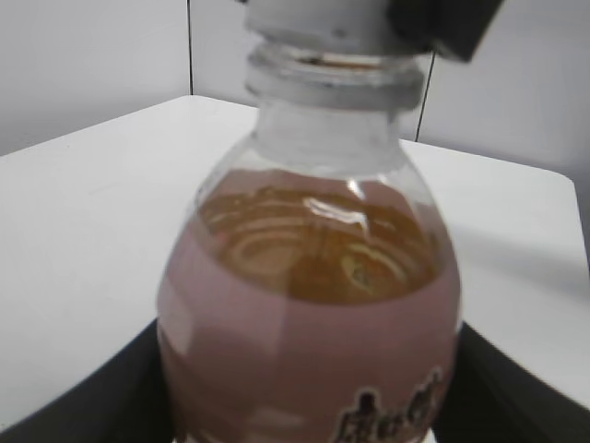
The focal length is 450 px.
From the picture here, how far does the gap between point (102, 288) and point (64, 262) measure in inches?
1.60

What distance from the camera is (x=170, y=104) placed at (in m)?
0.634

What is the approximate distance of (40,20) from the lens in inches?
19.71

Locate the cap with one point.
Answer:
(318,18)

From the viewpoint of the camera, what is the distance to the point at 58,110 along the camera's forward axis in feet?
1.818

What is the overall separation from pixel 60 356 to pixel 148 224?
5.54 inches

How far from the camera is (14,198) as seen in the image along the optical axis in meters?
0.375

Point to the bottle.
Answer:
[308,305]

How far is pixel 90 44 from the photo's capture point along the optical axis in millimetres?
564

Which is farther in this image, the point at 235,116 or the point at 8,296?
the point at 235,116

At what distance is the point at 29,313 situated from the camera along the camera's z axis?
0.273 metres

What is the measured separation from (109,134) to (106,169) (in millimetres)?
89

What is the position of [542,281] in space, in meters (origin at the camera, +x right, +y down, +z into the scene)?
(0.187, 0.056, 0.349)

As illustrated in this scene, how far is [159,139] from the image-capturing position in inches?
20.65

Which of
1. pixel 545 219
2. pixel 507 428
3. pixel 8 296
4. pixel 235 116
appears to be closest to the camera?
pixel 507 428

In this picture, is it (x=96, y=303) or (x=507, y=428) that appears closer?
(x=507, y=428)

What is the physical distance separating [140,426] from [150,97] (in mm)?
660

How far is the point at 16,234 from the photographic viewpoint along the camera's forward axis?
0.335 m

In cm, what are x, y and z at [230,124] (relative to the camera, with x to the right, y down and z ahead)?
(-9.0, -11.3, 60.3)
